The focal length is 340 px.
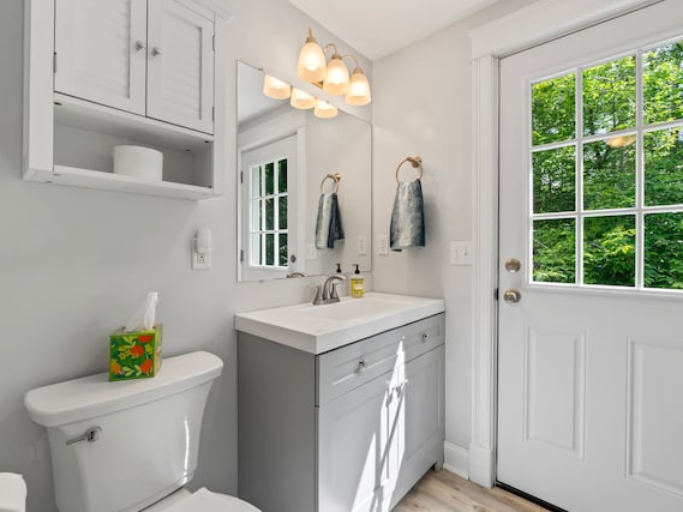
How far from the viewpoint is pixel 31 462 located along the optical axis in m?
1.02

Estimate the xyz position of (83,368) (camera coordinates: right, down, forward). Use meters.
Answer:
(-0.82, 0.36, 1.10)

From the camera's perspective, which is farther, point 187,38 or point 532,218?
point 532,218

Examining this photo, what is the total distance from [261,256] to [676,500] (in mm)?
1869

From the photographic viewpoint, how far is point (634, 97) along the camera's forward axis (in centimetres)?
134

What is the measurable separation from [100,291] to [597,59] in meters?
2.08

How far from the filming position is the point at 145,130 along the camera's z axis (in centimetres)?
112

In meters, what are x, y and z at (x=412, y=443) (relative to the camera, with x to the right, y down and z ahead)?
(0.33, 0.87, 1.60)

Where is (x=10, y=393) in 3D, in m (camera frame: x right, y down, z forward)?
(-0.93, 0.39, 0.98)

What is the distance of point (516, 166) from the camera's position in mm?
1621

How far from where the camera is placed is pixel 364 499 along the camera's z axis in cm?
134

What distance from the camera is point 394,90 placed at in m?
2.06

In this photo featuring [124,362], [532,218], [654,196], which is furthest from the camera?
[532,218]

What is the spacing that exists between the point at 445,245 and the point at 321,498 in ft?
4.18

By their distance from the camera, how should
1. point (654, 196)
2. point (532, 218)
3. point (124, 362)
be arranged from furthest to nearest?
point (532, 218) > point (654, 196) > point (124, 362)

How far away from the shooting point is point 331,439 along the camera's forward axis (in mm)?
1195

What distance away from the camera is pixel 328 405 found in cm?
117

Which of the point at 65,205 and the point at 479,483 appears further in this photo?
the point at 479,483

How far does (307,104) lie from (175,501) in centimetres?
173

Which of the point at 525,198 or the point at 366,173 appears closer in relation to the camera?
the point at 525,198

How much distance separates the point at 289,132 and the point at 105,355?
48.0 inches

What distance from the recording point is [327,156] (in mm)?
1917

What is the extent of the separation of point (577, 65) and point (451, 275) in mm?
1074
